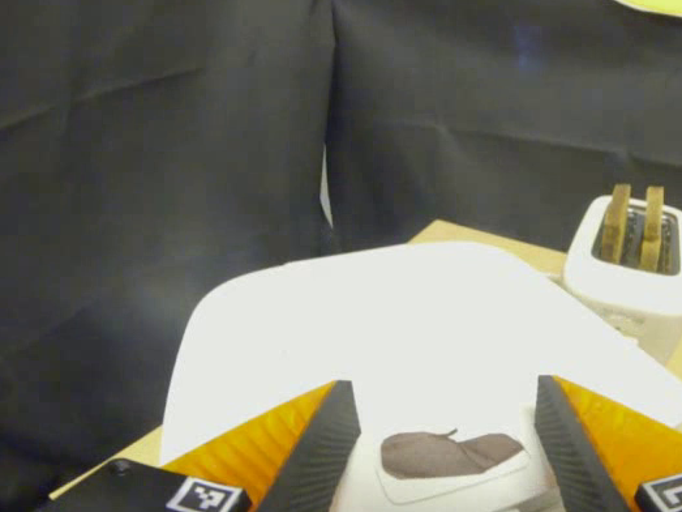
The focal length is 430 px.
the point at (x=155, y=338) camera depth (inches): 32.0
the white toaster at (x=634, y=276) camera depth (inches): 12.3
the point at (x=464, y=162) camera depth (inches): 29.9
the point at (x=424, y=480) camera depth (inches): 5.1
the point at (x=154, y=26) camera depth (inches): 22.9
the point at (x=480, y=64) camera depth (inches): 25.2
